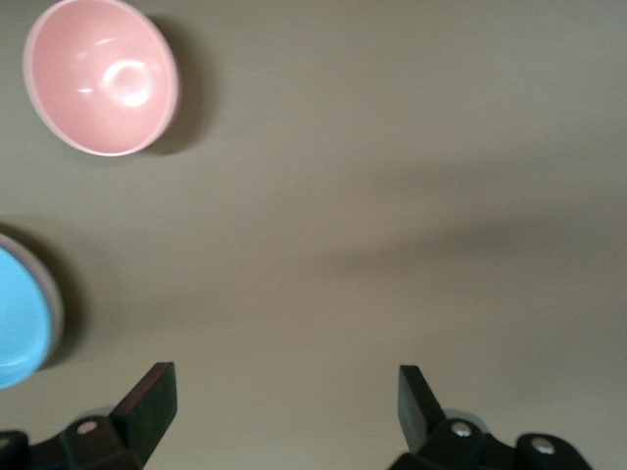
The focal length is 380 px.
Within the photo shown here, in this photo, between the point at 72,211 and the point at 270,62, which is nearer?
the point at 270,62

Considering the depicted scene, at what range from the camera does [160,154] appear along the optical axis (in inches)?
16.25

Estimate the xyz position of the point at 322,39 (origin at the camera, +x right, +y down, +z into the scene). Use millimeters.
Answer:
(7, -198, 379)

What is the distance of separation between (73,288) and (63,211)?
0.094m

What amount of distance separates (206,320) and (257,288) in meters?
0.078

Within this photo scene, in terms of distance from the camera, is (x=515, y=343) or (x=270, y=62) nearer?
(x=270, y=62)

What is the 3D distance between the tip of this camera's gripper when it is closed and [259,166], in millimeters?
288

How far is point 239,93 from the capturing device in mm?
395

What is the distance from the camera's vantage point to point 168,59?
34.2 centimetres

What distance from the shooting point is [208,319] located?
462 millimetres

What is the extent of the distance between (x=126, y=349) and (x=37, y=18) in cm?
37.8

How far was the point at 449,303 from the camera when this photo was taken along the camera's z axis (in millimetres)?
445

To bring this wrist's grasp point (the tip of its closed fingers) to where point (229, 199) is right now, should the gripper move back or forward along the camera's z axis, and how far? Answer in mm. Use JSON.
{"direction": "forward", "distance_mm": 259}

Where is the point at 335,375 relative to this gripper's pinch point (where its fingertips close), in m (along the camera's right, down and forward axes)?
(0.035, 0.115, 0.312)

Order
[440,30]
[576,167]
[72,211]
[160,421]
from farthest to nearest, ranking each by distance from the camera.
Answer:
[72,211], [576,167], [440,30], [160,421]

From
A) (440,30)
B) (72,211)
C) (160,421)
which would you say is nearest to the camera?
(160,421)

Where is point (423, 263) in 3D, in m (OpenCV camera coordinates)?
(0.123, 0.031, 0.433)

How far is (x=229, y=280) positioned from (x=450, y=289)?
0.258 meters

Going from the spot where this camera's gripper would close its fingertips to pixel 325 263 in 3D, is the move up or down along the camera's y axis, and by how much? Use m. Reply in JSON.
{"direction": "up", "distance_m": 0.028}

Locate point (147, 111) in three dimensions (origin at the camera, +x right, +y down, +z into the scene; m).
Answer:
(-0.175, -0.130, 0.390)

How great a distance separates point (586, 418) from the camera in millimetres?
483

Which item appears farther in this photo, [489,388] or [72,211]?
[489,388]

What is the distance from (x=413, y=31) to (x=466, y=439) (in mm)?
382

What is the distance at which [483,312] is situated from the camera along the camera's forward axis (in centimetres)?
44.7

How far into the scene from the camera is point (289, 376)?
479 millimetres

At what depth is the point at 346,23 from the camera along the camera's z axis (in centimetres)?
37.5

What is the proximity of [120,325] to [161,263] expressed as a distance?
10.1 cm
